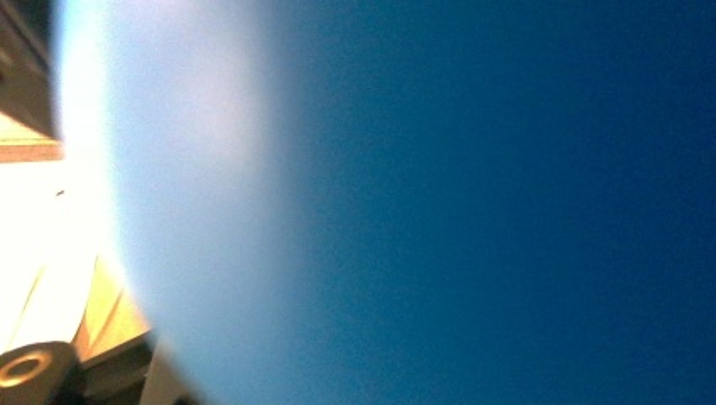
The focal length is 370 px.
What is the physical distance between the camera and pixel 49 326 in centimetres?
33.3

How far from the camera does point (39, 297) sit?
0.336 metres

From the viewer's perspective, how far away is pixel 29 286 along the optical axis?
0.341m

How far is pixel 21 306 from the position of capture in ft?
1.066

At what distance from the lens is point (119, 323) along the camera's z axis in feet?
1.219

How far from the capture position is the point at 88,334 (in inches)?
14.20
